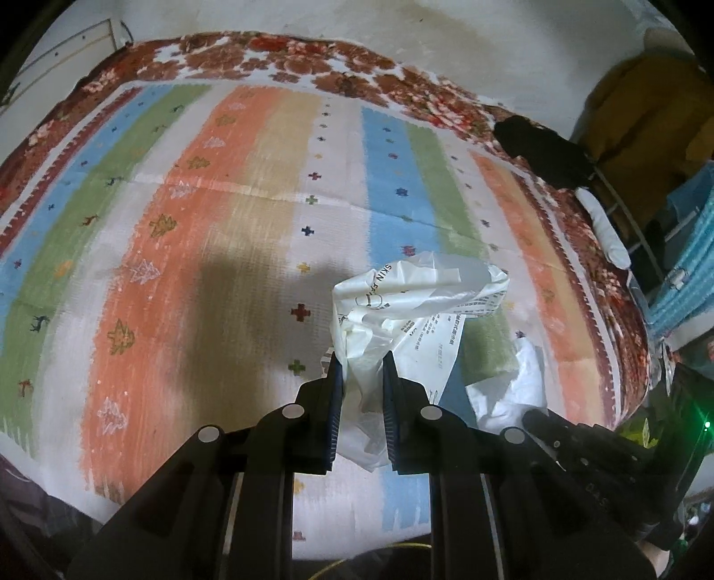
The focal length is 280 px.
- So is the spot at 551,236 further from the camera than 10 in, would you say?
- Yes.
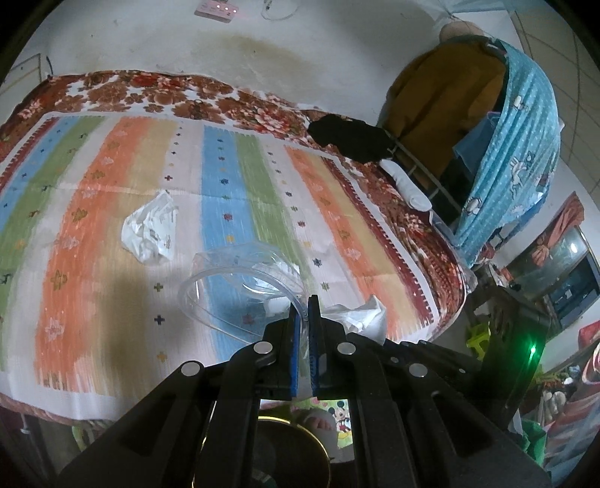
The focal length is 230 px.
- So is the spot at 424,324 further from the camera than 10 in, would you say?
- Yes.
